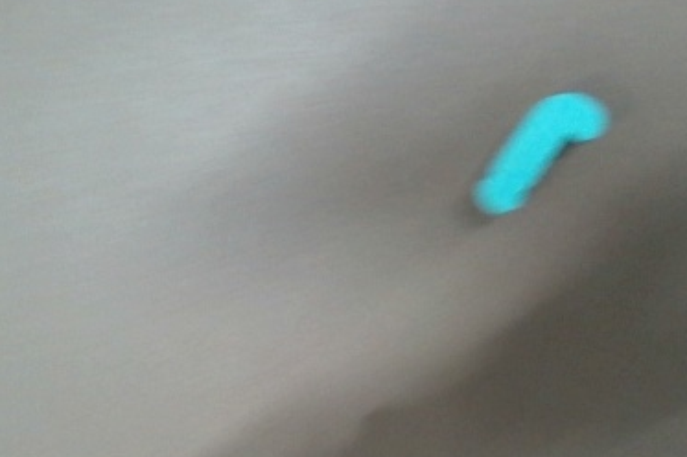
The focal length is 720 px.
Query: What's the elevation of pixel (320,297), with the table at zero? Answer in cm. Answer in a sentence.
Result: Its height is 0.0 cm.
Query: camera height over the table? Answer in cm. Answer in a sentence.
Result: It's 17.3 cm up.
